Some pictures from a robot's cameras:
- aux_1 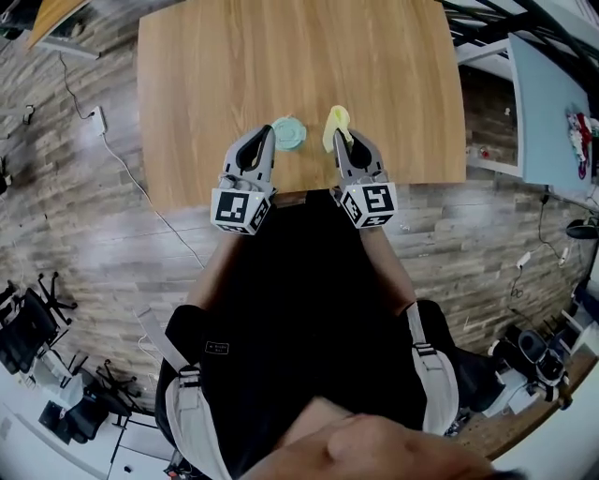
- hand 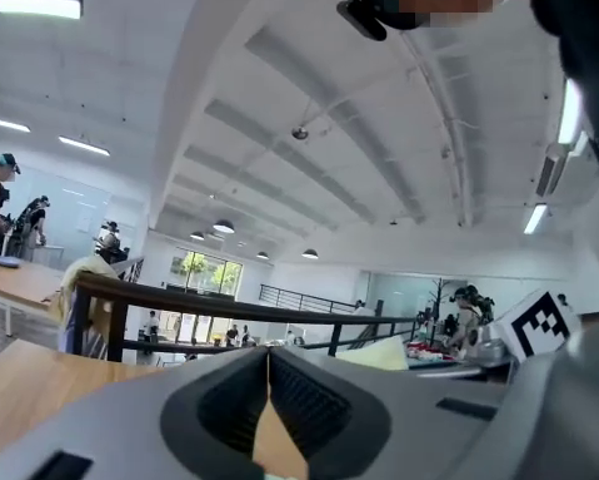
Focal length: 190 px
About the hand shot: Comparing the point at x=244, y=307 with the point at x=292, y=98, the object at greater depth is the point at x=292, y=98.
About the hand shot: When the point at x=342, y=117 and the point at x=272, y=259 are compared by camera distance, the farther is the point at x=272, y=259.
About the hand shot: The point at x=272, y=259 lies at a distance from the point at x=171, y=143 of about 5.42 m.
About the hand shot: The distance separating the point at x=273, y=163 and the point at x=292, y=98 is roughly 1.59 m.
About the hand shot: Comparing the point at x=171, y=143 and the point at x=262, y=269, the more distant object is the point at x=262, y=269.
